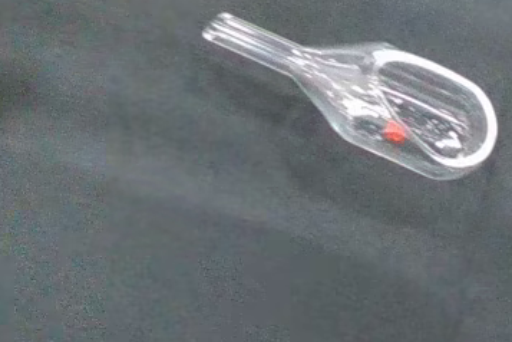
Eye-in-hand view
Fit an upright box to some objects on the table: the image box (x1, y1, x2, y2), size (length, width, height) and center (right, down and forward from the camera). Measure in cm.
- clear plastic scoop: [204, 13, 498, 180], [10.6, 3.1, 2.5], [3.1, -3.0, 29.6] cm

